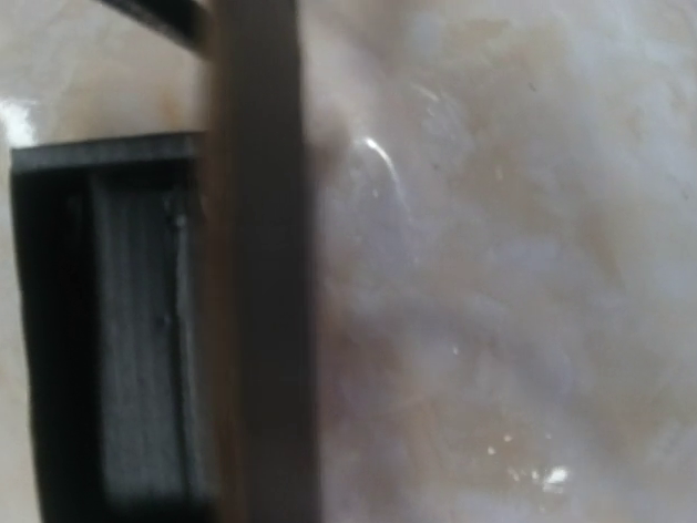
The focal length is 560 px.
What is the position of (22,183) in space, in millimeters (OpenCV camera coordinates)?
(-103, -25, 163)

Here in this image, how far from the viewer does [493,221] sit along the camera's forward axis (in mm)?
171

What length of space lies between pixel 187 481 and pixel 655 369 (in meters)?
0.156

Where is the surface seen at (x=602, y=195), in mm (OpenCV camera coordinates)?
(80, -21, 169)

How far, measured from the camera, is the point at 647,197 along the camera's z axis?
0.553 feet

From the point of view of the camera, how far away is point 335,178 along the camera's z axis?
0.173m

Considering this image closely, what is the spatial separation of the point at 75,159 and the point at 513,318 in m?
0.142

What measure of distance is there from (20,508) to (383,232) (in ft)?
0.541

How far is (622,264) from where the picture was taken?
0.169 metres

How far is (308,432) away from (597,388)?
9.3cm

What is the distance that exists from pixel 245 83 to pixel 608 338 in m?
0.141

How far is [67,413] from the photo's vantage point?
0.552ft

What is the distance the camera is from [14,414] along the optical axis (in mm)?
180

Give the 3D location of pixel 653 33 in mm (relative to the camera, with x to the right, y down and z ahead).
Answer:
(102, -76, 168)

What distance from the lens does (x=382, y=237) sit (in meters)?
0.173

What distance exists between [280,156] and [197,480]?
0.352 feet

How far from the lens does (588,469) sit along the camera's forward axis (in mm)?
170

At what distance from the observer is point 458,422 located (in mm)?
172
